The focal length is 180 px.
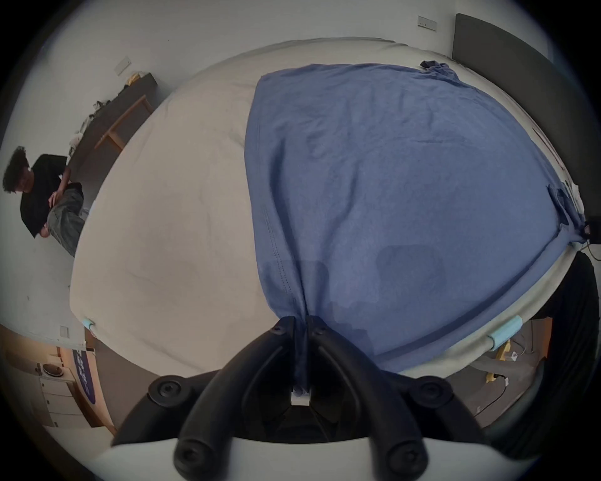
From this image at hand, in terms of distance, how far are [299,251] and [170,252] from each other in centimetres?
14.2

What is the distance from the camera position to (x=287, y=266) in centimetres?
13.5

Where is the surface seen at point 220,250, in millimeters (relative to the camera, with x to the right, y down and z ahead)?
(-72, 9, 149)

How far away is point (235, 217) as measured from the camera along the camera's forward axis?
158mm

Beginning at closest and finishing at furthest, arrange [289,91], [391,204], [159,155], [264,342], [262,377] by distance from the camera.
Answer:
[262,377]
[264,342]
[391,204]
[289,91]
[159,155]

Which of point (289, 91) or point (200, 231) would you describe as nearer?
point (200, 231)

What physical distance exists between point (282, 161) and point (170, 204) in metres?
0.15

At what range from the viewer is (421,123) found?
167 millimetres

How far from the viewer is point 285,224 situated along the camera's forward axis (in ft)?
0.48

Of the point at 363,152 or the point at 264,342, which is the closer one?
the point at 264,342

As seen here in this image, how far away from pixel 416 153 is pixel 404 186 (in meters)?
0.06

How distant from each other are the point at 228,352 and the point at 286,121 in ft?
0.81

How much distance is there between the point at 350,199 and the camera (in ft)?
0.50

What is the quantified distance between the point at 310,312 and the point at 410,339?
9.1 cm

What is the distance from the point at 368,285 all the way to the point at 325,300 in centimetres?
3.7

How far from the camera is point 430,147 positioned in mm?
160

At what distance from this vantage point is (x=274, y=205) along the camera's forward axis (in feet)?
0.50

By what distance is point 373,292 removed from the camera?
0.431ft

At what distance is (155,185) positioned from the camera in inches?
8.35

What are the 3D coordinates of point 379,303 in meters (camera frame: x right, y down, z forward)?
(0.064, 0.050, 0.129)

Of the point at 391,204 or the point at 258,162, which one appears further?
the point at 258,162

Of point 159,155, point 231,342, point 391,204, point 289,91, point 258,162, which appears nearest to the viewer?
point 231,342

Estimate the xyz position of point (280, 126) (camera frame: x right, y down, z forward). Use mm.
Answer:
(-23, -135, 180)
